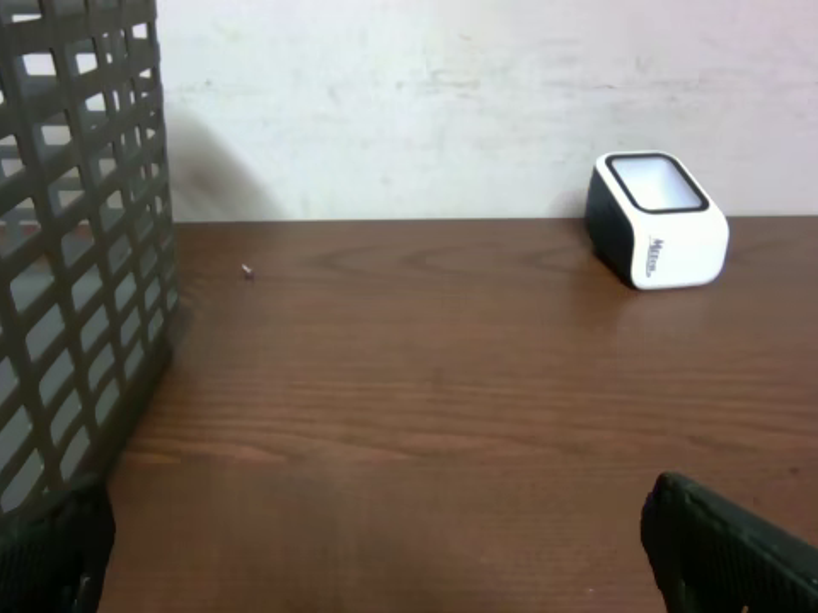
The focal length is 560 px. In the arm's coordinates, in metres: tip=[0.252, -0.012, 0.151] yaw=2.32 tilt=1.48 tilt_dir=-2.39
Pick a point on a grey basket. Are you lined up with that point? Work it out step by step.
Grey basket: at (2, 295)
Going straight down, the gripper lands: below the image
Error right in the image ≈ -0.125 m
Error up in the image ≈ 0.093 m
Image right, in the arm's axes = (cos(yaw), sin(yaw)) = (cos(2.32), sin(2.32)) = (-0.681, 0.732)
Image up, in the arm's axes = (-sin(yaw), cos(yaw)) = (-0.732, -0.681)
Move = error right · image right + error up · image up = -0.125 · (-0.681, 0.732) + 0.093 · (-0.732, -0.681) = (0.017, -0.155) m
Goal = tip + move = (0.252, -0.012) + (0.017, -0.155) = (0.269, -0.167) m
Distance to move = √(0.017² + (-0.155)²) = 0.156 m
Lined up (within 0.02 m)? 0.156 ≥ 0.02, so no
